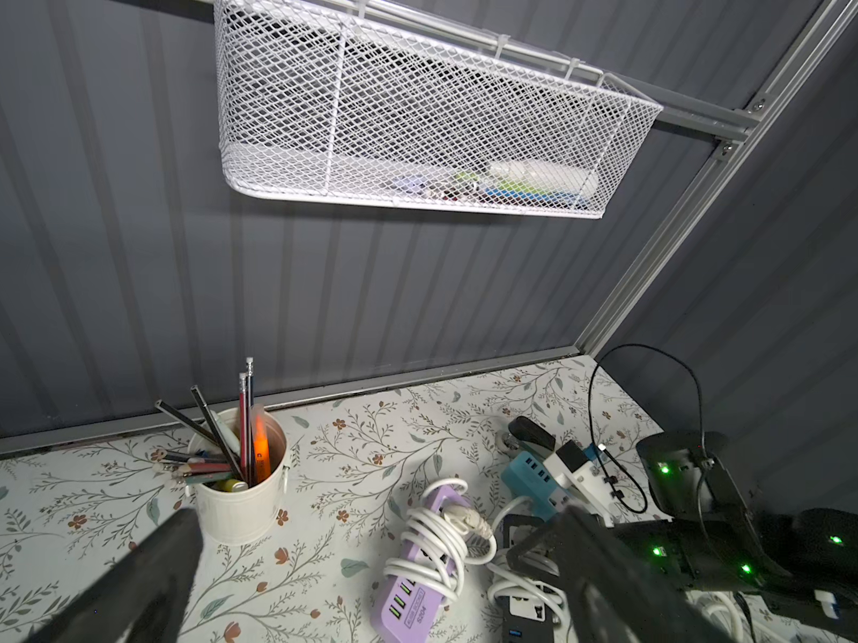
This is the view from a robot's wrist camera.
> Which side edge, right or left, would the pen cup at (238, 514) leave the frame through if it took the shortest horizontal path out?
Left
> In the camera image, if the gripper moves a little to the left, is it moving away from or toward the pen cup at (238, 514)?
Toward
